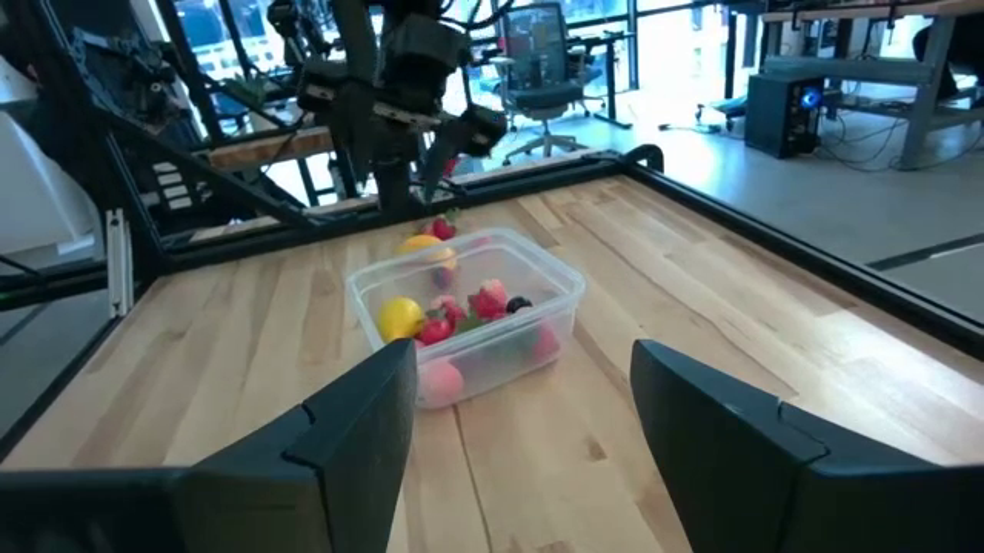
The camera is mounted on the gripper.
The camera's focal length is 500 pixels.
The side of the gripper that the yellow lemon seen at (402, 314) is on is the left.
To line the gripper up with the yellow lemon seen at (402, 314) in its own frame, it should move 87 mm left and 125 mm down.
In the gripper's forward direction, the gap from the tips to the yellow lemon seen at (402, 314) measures 296 mm.
